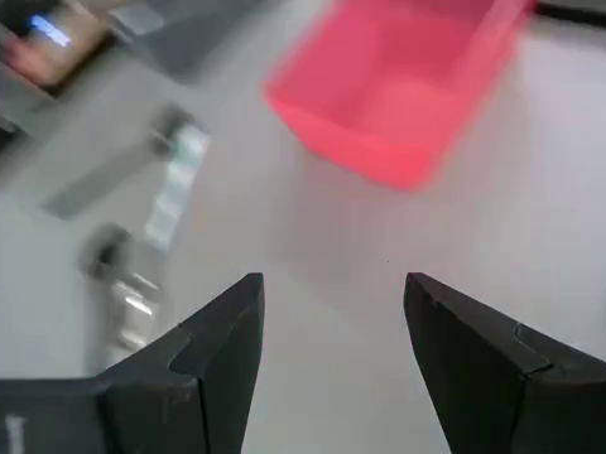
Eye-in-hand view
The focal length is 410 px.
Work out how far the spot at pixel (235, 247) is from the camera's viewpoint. approx. 32.4 centimetres
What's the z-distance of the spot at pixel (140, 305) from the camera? approx. 32.5 centimetres
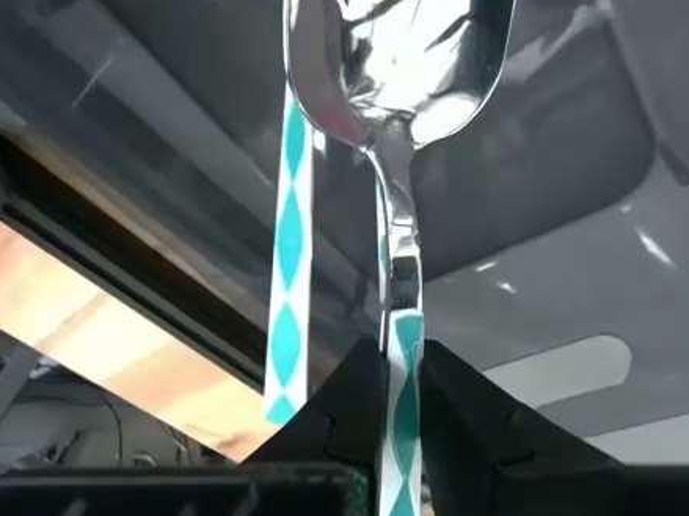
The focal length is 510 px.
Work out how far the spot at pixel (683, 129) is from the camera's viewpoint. approx. 16.0 centimetres
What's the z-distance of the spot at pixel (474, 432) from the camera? approx. 6.5 centimetres
